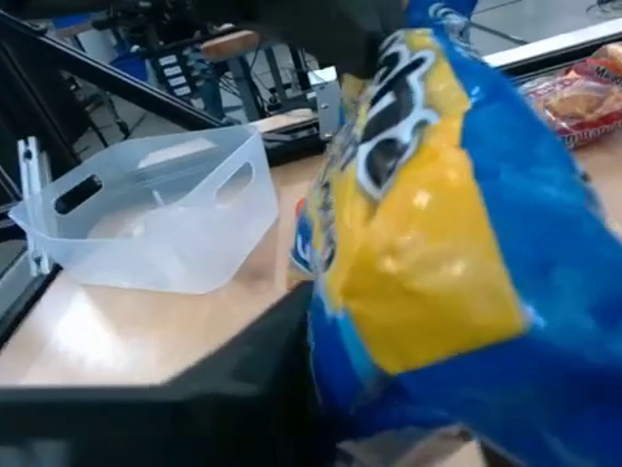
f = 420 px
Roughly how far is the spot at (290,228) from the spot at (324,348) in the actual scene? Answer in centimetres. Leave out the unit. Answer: 31
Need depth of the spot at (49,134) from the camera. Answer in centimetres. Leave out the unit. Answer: 47
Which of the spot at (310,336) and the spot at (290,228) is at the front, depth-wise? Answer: spot at (310,336)
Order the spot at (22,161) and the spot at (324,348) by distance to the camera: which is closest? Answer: spot at (324,348)
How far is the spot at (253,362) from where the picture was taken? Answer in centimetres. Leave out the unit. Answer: 7
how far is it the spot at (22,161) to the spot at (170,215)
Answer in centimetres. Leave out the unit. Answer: 28
